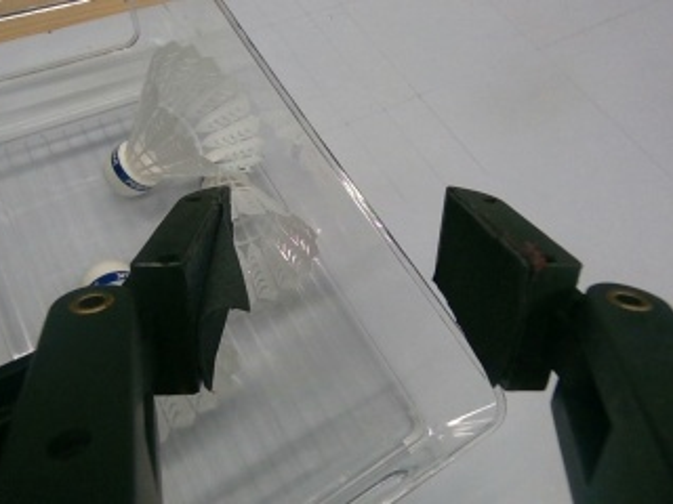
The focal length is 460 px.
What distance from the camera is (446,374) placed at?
23.2 centimetres

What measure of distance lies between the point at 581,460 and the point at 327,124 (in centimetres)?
25.3

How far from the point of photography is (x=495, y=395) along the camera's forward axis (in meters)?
0.23

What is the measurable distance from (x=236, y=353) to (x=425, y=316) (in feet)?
0.33

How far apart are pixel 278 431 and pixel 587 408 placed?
0.16 m

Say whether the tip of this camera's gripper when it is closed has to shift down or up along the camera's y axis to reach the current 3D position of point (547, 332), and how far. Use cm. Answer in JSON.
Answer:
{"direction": "down", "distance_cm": 1.9}

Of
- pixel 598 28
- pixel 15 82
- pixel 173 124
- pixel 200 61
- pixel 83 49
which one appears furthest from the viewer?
pixel 598 28

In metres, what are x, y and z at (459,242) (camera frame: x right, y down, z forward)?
(0.027, -0.002, 0.104)

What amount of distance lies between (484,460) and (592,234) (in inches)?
6.21

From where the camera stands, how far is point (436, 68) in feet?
1.09

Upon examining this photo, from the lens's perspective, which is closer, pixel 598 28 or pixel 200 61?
pixel 200 61

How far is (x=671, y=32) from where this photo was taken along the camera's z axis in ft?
1.31

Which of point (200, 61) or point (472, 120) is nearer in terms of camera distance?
point (200, 61)

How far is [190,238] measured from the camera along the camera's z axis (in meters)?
0.09

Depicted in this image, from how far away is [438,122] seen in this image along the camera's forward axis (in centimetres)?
30.9

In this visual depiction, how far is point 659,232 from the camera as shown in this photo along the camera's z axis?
0.981 ft

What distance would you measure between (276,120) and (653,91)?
29.3 centimetres

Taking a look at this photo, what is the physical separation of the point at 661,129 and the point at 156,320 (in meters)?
0.39

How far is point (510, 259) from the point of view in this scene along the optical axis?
3.39 inches

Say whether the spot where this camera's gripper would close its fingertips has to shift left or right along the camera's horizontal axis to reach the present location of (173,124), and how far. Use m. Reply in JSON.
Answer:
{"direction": "left", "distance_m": 0.065}

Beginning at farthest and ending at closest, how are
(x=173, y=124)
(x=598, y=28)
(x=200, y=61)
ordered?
1. (x=598, y=28)
2. (x=200, y=61)
3. (x=173, y=124)

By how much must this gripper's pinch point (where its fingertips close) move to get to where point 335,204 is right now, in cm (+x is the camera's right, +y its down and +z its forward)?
(0.0, -2.3, 15.9)

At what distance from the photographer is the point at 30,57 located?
278mm

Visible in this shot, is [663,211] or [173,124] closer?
[173,124]

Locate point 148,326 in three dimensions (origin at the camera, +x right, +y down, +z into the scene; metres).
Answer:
(-0.033, 0.013, 0.078)

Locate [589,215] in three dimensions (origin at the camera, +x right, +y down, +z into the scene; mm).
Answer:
(160, -23, 295)

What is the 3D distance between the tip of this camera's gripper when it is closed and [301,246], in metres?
0.11
